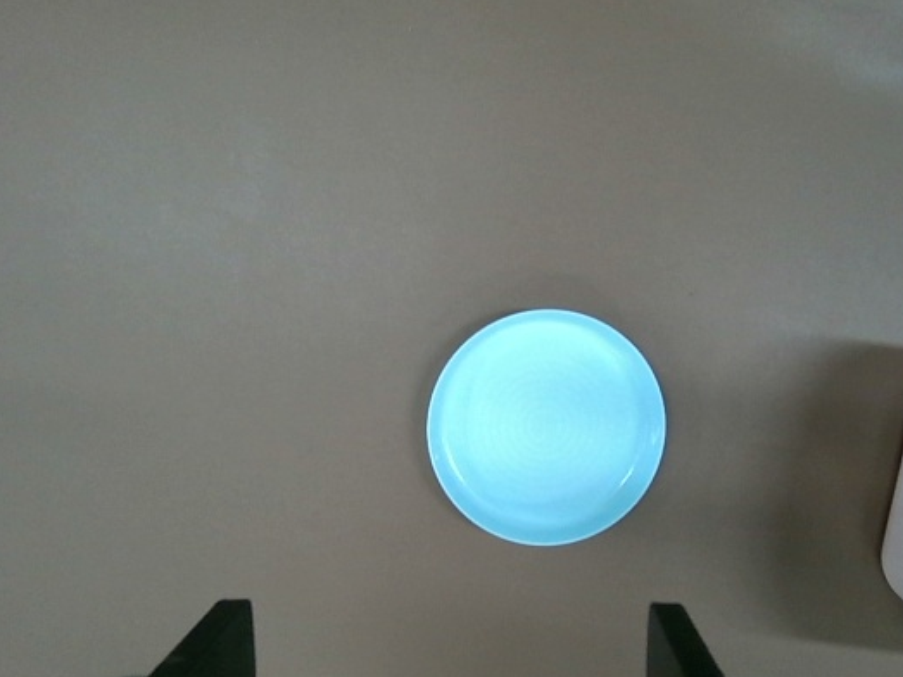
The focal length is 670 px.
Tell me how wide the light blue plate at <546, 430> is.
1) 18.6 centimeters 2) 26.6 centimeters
1
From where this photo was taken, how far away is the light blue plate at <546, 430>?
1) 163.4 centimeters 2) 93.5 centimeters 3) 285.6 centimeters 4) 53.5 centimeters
4
